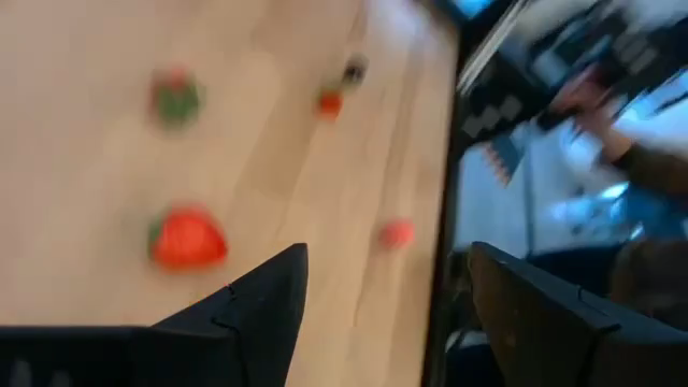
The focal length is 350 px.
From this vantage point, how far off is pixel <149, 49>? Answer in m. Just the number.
0.273
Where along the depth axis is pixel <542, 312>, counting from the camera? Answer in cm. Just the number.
6.5
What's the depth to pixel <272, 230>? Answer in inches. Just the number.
11.7
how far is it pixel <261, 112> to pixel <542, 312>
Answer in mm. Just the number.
299
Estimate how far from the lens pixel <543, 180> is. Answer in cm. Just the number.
261.2
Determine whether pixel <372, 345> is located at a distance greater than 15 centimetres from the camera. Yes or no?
yes
